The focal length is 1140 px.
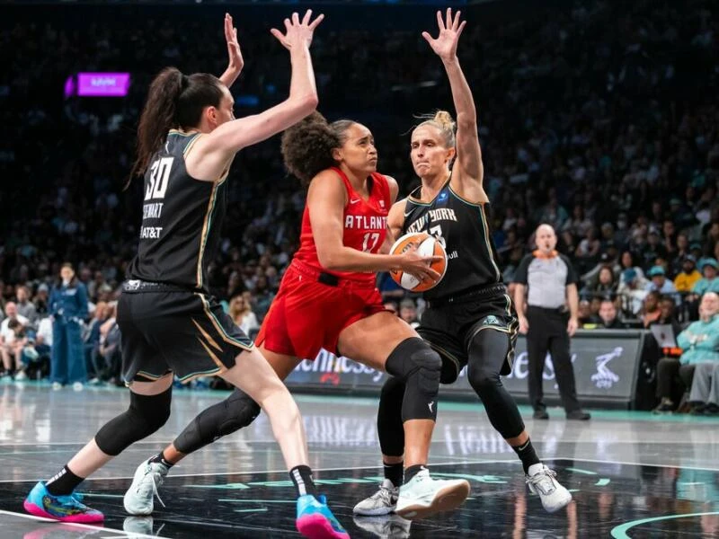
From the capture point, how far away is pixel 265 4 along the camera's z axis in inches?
1190

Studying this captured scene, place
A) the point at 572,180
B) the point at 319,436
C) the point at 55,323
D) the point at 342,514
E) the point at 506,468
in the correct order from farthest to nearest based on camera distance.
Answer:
the point at 572,180
the point at 55,323
the point at 319,436
the point at 506,468
the point at 342,514

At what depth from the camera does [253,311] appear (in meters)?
19.6

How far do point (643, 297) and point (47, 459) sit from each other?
10.6 m

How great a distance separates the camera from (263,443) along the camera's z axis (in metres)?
9.84

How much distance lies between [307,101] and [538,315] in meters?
8.85

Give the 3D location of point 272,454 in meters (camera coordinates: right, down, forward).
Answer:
(-0.68, 1.45, 8.94)

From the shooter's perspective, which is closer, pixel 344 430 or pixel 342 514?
pixel 342 514

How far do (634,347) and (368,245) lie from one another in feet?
31.1

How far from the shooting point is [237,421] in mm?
5844

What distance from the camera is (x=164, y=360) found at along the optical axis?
5.37 metres

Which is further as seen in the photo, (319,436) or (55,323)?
(55,323)

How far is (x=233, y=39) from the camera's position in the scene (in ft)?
20.6

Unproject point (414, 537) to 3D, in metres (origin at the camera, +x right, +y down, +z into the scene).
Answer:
(0.25, 1.23, 5.23)

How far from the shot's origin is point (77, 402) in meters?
15.4

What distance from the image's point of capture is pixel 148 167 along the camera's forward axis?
5.43 metres

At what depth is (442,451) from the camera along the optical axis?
932cm

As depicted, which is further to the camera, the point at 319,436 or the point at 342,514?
the point at 319,436

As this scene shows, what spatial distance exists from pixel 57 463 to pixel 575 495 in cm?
367

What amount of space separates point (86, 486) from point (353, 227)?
8.09ft

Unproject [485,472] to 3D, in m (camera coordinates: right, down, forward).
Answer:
(0.87, 1.40, 7.88)

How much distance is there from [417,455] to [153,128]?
79.0 inches

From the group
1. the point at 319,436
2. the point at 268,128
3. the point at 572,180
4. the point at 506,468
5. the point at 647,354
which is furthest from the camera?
the point at 572,180
